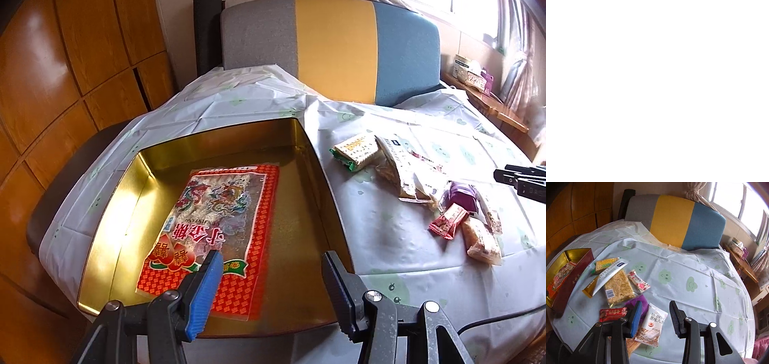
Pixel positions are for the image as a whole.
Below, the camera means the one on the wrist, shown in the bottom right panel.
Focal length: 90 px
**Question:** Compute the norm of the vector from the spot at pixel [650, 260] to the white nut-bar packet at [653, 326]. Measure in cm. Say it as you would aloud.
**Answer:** Twenty-four centimetres

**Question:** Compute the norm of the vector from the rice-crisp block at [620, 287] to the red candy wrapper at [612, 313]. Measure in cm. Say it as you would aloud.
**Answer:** Seven centimetres

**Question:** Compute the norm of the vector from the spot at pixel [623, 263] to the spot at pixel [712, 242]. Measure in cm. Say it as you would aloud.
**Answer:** Eighty-six centimetres

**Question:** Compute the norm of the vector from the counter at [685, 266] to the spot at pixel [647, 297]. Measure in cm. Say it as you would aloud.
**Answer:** Twenty-one centimetres

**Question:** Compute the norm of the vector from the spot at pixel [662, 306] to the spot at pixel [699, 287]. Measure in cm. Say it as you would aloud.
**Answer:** Fifteen centimetres

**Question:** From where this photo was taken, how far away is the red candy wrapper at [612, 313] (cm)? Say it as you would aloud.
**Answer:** Sixteen centimetres

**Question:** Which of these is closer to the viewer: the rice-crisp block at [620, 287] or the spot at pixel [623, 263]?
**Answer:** The rice-crisp block at [620, 287]

